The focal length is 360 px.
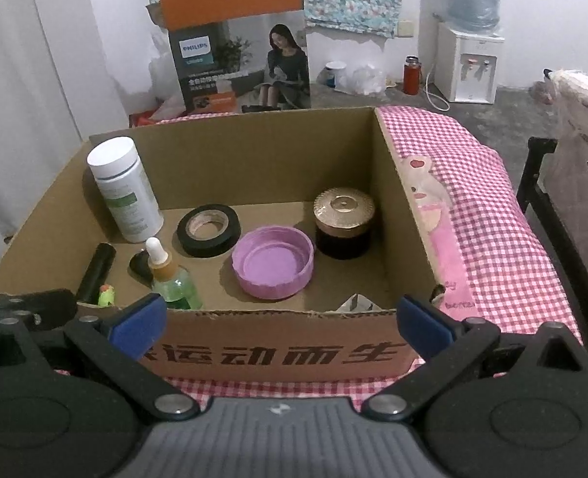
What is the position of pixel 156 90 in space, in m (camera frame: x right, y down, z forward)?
(-0.625, -0.669, 1.464)

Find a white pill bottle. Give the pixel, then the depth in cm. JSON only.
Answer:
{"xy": [124, 188], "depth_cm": 31.6}

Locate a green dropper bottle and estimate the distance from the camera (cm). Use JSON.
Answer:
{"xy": [172, 280], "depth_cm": 24.6}

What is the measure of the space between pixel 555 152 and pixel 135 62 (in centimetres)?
153.0

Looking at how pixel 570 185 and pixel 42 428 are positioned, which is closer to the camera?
pixel 42 428

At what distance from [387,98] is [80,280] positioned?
1.486 m

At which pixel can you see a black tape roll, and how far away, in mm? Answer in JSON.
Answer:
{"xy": [209, 230], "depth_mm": 367}

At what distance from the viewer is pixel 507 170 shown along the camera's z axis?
113.0 centimetres

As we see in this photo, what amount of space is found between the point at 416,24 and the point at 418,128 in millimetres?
1323

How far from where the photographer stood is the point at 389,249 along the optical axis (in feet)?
0.945

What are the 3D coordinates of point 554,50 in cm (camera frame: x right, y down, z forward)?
(137.3, -94.3, 132.4)

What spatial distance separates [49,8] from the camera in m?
0.927

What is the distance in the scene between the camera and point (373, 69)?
152.8cm

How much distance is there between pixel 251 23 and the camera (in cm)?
93.6

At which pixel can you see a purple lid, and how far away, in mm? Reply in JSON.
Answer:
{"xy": [274, 266], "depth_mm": 322}

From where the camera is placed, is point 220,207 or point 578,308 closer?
point 220,207

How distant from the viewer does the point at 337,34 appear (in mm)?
1486

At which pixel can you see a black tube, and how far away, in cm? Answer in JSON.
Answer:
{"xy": [96, 271], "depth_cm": 31.7}

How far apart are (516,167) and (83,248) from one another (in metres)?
1.334

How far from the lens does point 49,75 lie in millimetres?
1086

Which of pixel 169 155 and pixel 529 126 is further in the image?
pixel 529 126

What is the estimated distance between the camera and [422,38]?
1.453 meters

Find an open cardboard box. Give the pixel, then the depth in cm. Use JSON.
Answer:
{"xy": [276, 353], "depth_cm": 21.5}
